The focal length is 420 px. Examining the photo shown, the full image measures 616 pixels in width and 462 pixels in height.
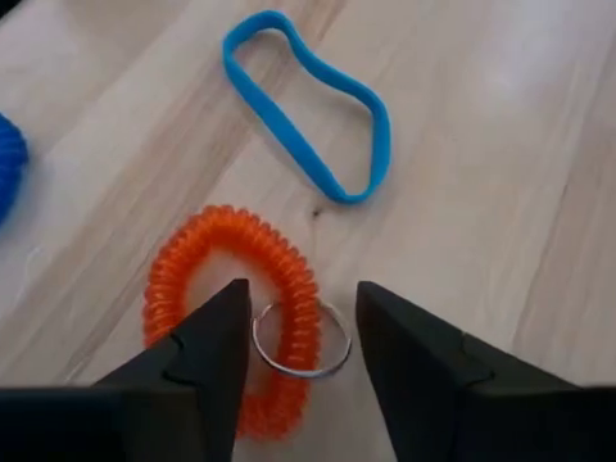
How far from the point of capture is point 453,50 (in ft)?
0.45

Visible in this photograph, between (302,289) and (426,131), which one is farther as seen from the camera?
(426,131)

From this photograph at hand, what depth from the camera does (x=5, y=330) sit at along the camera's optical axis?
88mm

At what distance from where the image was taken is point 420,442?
0.07 m

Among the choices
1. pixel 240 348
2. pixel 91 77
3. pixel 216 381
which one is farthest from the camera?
pixel 91 77

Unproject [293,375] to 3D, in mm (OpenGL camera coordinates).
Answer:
(-3, -33, -94)

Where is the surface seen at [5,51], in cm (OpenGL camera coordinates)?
(-8.4, 5.0, -10.8)

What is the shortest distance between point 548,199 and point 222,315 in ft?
0.33

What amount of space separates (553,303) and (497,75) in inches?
2.83

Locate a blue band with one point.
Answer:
[303,103]

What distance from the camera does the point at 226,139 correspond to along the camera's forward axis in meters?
0.11

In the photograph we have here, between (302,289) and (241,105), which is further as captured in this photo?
(241,105)

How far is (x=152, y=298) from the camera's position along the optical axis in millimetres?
93

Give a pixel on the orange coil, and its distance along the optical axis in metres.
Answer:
(300, 329), 0.093 metres

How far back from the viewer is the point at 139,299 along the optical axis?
0.10 metres

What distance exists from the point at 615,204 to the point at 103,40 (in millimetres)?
156

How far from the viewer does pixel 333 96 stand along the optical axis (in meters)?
0.12

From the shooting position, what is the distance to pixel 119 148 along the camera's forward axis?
4.16 inches
